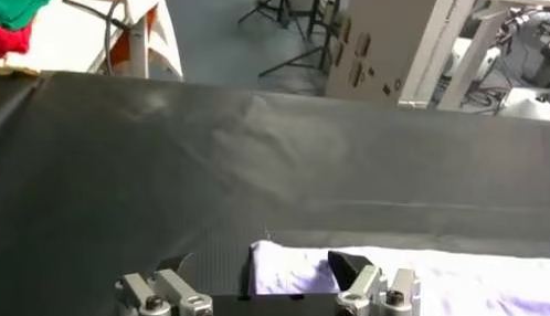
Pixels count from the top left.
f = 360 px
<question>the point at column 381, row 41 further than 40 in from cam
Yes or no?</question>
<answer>Yes.</answer>
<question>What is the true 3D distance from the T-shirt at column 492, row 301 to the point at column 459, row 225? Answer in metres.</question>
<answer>0.065</answer>
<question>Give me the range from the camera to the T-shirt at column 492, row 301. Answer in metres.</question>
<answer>0.233</answer>
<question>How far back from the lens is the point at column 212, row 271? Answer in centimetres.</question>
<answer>21.6</answer>
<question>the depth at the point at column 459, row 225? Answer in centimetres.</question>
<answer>28.6</answer>
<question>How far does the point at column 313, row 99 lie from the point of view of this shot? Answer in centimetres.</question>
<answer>40.6</answer>
